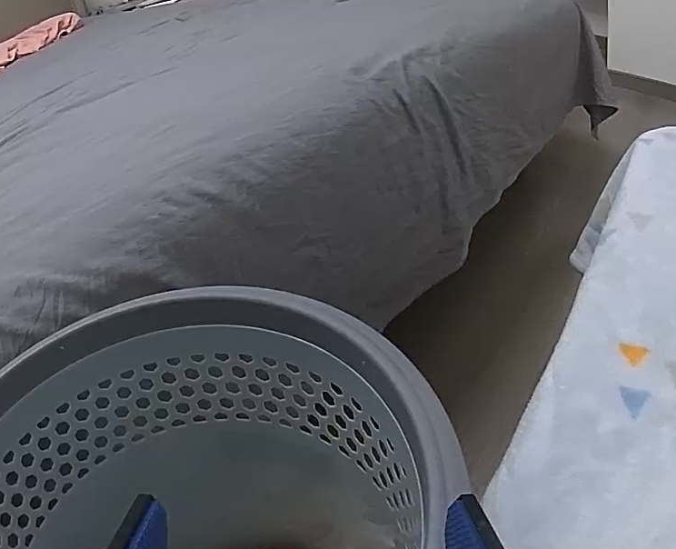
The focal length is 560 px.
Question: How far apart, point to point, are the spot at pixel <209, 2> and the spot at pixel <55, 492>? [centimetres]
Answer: 146

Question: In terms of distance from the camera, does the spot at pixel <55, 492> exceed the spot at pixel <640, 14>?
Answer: No

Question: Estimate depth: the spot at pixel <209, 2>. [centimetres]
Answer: 142

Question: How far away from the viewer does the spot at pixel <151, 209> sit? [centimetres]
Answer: 40

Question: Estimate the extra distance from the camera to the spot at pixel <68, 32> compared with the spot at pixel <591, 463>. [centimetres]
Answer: 159

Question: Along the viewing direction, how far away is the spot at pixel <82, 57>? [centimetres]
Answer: 110

